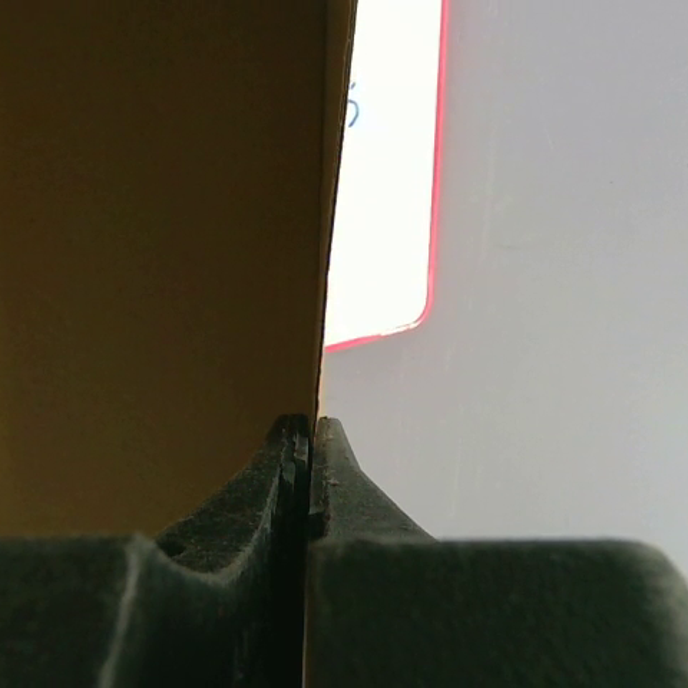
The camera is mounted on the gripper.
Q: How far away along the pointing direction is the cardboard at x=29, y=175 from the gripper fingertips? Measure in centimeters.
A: 7.6 cm.
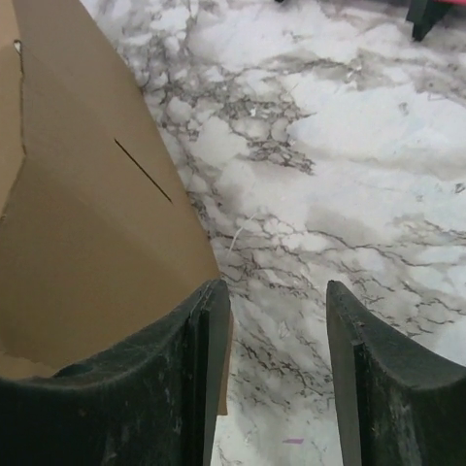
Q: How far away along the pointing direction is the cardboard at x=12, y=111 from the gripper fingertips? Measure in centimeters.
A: 6.6 cm.
